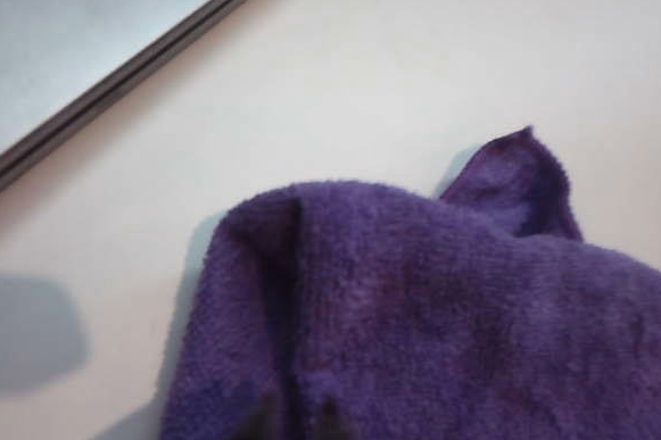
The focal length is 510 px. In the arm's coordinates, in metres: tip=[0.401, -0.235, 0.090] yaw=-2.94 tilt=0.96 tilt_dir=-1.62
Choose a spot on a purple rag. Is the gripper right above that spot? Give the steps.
Purple rag: pixel (480, 342)
Where the gripper would land: (247, 418)
Gap right in the picture ≈ 0.060 m
Gap up in the picture ≈ 0.022 m
Picture right, in the arm's axes = (cos(yaw), sin(yaw)) = (cos(-2.94), sin(-2.94)) = (-0.980, -0.200)
Picture up, in the arm's axes = (-sin(yaw), cos(yaw)) = (0.200, -0.980)
Move = gap right × picture right + gap up × picture up = 0.060 × (-0.980, -0.200) + 0.022 × (0.200, -0.980) = (-0.054, -0.034) m
New position = tip + move = (0.401, -0.235) + (-0.054, -0.034) = (0.347, -0.269) m
Distance to move = √((-0.054)² + (-0.034)²) = 0.064 m
Lined up (within 0.02 m)? 0.064 ≥ 0.02, so no
